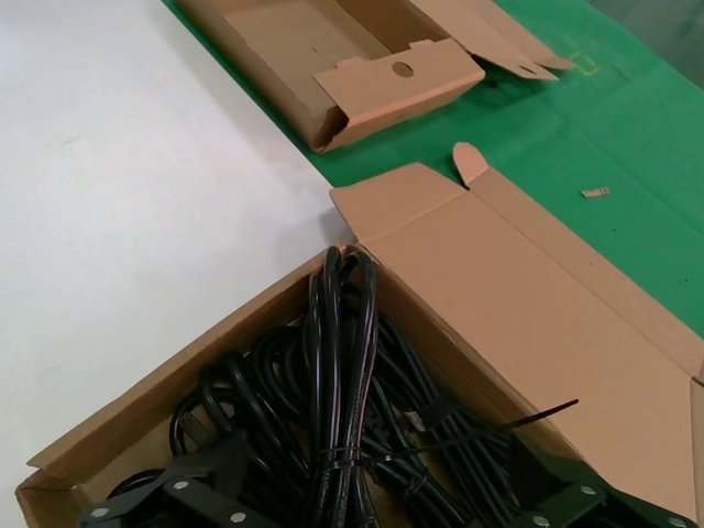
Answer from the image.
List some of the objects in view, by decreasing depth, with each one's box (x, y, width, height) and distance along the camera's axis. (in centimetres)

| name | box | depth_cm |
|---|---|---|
| open cardboard box | [178, 0, 306, 152] | 33.1 |
| open cardboard box | [18, 144, 686, 384] | 32.4 |
| black cable bundle | [169, 248, 404, 280] | 19.7 |

